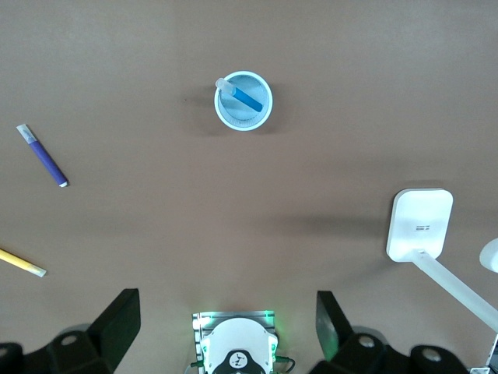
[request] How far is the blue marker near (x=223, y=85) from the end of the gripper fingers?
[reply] 14.2 inches
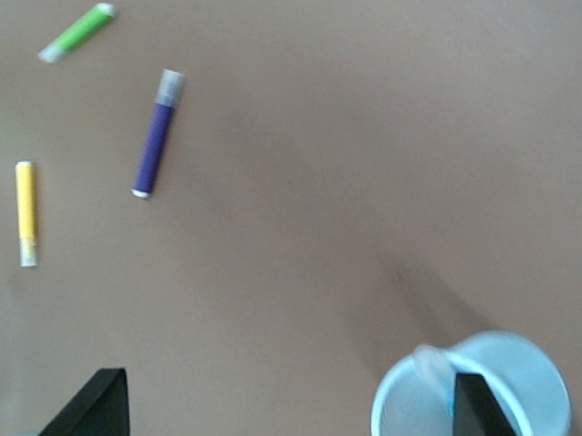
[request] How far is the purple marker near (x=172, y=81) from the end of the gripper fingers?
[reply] 17.6 inches
